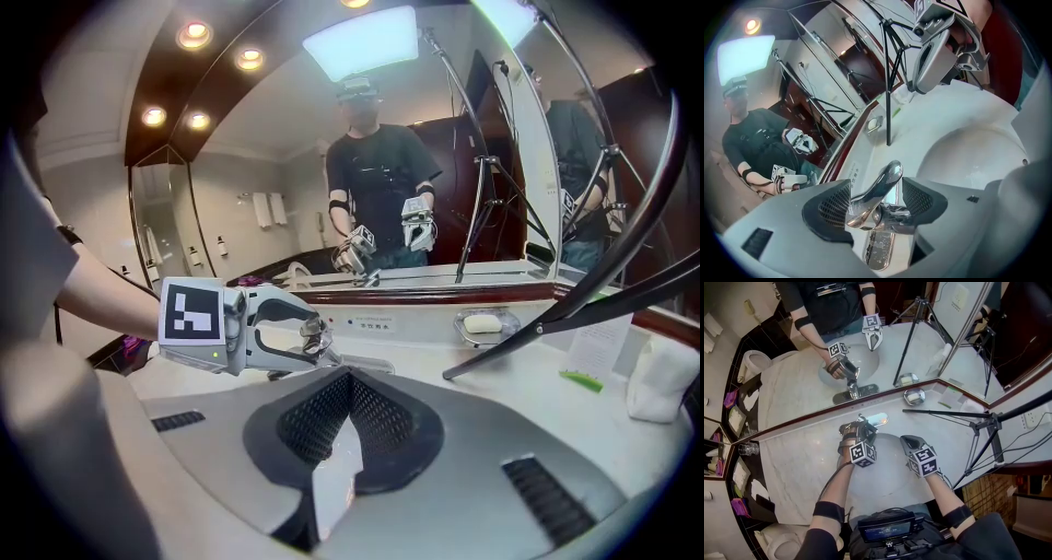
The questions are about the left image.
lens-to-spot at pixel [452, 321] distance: 27 centimetres
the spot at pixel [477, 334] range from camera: 20 centimetres
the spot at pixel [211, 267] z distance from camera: 114 centimetres
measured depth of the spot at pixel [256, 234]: 149 centimetres
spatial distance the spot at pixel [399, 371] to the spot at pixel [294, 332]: 32 centimetres
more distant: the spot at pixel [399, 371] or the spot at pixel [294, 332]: the spot at pixel [294, 332]
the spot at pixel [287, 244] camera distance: 186 centimetres
